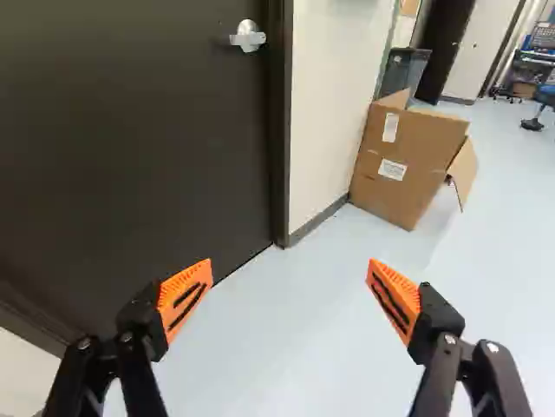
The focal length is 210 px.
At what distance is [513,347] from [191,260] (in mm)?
1431

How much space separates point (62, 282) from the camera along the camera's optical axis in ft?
1.913

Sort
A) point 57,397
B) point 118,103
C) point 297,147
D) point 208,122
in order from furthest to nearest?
point 297,147 → point 208,122 → point 118,103 → point 57,397

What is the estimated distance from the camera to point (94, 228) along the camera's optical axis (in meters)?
0.585

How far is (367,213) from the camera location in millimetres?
1505

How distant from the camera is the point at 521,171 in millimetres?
2048

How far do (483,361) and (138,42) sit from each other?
2.513ft

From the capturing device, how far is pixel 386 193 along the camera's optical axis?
138.2cm

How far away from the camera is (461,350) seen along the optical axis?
3.91 inches

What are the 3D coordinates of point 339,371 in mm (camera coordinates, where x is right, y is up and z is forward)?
(209, -586, 783)

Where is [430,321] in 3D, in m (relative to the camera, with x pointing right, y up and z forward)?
(0.079, -0.056, 0.110)

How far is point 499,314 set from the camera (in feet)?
3.095

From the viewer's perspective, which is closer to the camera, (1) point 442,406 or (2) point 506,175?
(1) point 442,406

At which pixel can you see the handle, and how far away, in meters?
[248, 36], 0.608 meters

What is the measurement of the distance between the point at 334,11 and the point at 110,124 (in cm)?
86.7

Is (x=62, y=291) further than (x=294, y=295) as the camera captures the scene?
No

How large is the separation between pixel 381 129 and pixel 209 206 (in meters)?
1.087

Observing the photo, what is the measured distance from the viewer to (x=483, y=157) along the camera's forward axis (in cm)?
227.0
